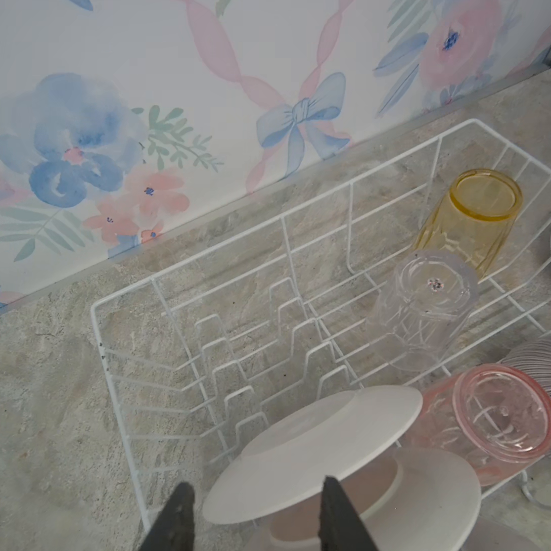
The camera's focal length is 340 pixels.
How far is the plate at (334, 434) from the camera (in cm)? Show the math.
Physical size: about 16.4 cm
Edge pixels: (202, 509), (418, 391)
Size in the image = sqrt((418 - 202)^2 + (509 - 391)^2) = 246 px
Depth = focal length * physical size / size in the image = 340 * 16.4 / 246 = 22.7 cm
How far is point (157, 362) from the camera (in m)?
0.408
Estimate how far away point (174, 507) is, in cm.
8.1
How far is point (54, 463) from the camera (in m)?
0.367
